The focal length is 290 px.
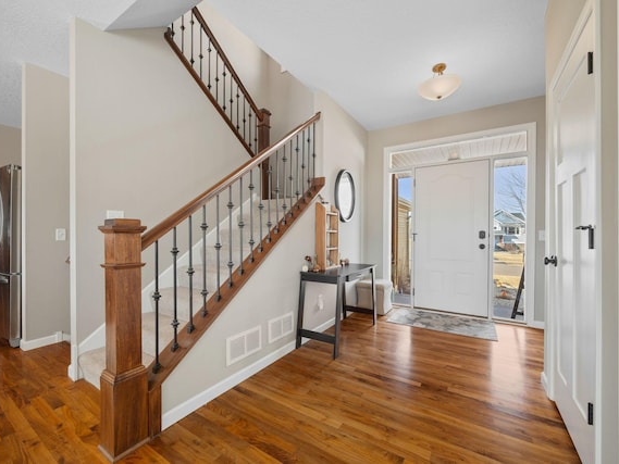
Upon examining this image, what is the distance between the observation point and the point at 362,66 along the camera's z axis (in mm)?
2691

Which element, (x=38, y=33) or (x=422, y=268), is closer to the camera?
(x=38, y=33)

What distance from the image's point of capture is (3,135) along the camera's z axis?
411 centimetres

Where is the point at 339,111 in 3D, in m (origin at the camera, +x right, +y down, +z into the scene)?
(0.38, -1.48, 3.51)

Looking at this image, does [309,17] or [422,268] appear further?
[422,268]

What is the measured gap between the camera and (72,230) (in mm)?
2113

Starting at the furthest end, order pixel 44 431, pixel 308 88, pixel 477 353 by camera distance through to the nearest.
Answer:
pixel 308 88, pixel 477 353, pixel 44 431

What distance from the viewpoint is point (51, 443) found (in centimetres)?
147

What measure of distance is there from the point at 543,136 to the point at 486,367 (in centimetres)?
264

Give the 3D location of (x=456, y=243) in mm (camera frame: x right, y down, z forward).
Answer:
(1910, 155, 3663)

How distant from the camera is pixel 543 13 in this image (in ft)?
6.41

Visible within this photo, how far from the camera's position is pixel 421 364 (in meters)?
2.31

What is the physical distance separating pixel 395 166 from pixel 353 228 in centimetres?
115

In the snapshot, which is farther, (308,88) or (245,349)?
(308,88)

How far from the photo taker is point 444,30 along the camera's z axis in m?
2.16

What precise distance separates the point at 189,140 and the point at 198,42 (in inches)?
55.3

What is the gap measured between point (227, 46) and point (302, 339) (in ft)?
12.4

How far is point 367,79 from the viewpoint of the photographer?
291 centimetres

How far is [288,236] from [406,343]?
1.54 m

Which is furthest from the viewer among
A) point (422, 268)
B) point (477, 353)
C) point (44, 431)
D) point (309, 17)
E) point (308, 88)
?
point (422, 268)

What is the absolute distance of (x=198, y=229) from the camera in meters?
3.02

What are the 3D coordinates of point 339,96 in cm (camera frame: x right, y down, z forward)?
(35, -155, 326)

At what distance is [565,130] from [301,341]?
2.46 meters
